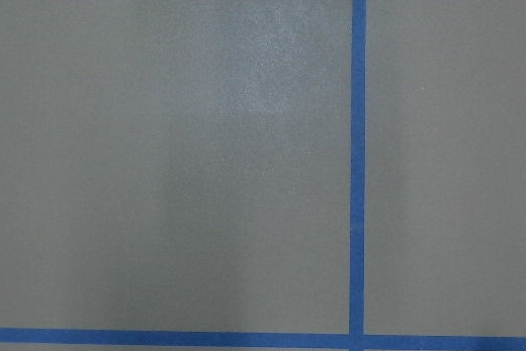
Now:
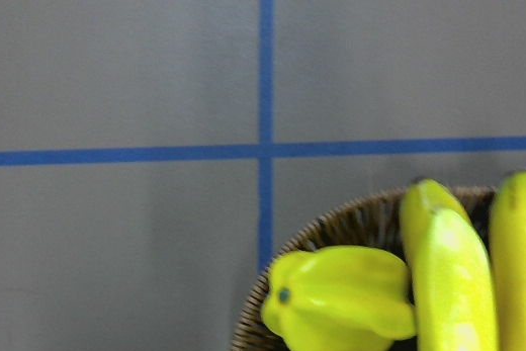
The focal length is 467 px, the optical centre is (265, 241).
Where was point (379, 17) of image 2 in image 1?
[469, 197]
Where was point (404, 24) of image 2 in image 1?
[493, 205]
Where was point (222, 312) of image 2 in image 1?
out of view
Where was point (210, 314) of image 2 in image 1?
out of view
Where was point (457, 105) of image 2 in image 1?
out of view
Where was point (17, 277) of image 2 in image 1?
out of view
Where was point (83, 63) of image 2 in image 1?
[168, 231]
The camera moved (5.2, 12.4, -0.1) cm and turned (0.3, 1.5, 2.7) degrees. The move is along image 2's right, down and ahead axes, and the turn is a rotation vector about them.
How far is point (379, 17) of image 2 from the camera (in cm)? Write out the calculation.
Match in image 1: (469, 197)
Lens distortion: small
Without the rotation = (469, 197) rotated by (-0.3, -1.5, -2.7) degrees = (452, 191)
Parallax in y = 191 - 17 = 174 px
Pixels from centre = 191 - 241 = -50 px
Depth = (focal length × move down - pixels from centre × move ahead) / parallax = (467 × 12.4 - (-50) × (-0.1)) / 174 = (5790.8 - 5) / 174 = 5785.8 / 174 = 33.3 cm
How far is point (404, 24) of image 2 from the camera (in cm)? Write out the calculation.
Match in image 1: (493, 205)
Lens distortion: small
Without the rotation = (493, 205) rotated by (-0.3, -1.5, -2.7) degrees = (476, 198)
Parallax in y = 198 - 24 = 174 px
Pixels from centre = 198 - 241 = -43 px
Depth = (focal length × move down - pixels from centre × move ahead) / parallax = (467 × 12.4 - (-43) × (-0.1)) / 174 = (5790.8 - 4.3) / 174 = 5786.5 / 174 = 33.3 cm
